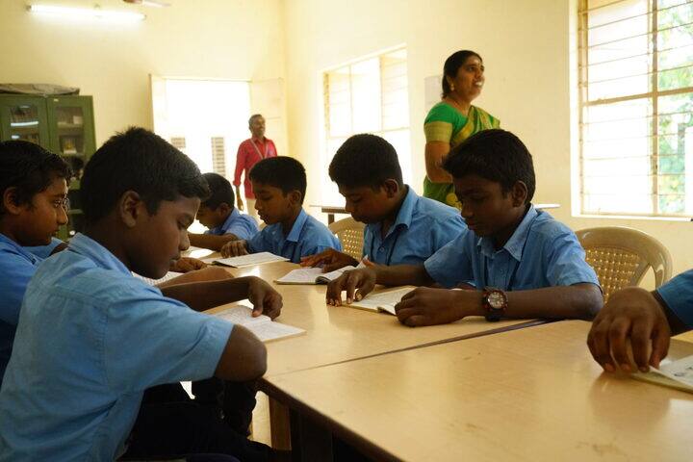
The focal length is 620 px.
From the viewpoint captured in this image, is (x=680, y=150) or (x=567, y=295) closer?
(x=567, y=295)

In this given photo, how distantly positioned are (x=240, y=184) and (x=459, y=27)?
315 centimetres

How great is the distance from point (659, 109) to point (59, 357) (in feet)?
13.1

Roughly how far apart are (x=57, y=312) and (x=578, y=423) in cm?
68

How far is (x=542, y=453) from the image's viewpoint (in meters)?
0.67

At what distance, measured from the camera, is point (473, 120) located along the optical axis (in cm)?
266

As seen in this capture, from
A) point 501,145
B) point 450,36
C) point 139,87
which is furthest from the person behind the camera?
point 139,87

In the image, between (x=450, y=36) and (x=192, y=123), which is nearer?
(x=450, y=36)

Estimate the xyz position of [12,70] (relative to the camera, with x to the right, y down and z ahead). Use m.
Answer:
(-3.56, -1.71, 6.58)

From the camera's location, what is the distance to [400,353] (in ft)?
3.56

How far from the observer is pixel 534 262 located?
1525 millimetres

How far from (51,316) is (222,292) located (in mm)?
710

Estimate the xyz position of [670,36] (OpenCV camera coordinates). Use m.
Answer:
(1.98, -1.19, 3.78)

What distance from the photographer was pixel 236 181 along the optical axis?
700 centimetres

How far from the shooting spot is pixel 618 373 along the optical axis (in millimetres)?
919

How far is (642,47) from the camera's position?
12.9 feet

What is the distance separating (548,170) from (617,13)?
3.68 ft

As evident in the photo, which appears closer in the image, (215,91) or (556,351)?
(556,351)

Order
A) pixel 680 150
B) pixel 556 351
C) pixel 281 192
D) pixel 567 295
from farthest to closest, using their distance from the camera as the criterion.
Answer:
pixel 680 150 > pixel 281 192 > pixel 567 295 > pixel 556 351

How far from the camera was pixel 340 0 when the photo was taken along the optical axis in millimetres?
6797

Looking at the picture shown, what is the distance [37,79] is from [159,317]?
6.86 m

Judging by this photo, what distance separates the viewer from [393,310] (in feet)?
4.65

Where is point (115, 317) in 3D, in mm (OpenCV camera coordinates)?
(-301, 112, 803)
